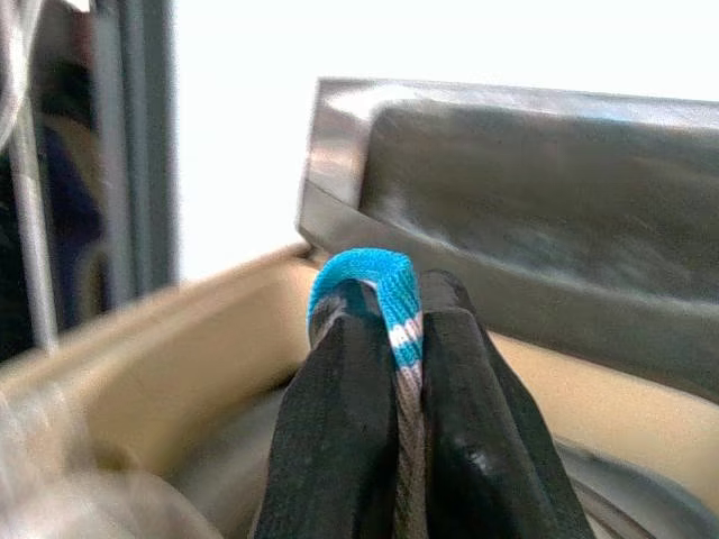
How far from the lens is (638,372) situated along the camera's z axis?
288 mm

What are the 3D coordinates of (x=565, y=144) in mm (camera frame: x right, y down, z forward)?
(132, -77, 296)

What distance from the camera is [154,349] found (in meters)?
0.279

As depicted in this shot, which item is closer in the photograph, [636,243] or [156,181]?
[636,243]

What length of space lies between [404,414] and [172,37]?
68.8 centimetres

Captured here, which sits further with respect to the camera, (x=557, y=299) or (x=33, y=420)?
(x=557, y=299)

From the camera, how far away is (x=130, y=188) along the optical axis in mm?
668

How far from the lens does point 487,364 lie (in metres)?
0.064

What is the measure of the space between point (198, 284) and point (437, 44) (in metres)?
0.324

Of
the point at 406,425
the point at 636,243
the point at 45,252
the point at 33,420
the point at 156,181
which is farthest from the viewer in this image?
the point at 45,252

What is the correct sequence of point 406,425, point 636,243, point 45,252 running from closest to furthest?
point 406,425 < point 636,243 < point 45,252

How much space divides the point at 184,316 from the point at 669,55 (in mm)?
407

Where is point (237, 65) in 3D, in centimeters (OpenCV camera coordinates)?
(-15.3, -24.9, 57.7)

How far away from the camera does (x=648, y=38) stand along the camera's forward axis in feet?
1.181

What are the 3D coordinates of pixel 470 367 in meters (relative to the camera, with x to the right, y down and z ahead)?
(0.015, 0.014, 0.063)

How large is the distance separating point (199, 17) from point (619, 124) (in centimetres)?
52.6

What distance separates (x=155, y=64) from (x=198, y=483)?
0.550m

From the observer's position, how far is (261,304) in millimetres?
361

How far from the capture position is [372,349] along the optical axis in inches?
2.63

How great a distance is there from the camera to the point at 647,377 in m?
0.286

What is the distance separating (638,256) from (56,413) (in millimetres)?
328

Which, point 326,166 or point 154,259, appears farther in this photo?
point 154,259

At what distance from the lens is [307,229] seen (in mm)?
386
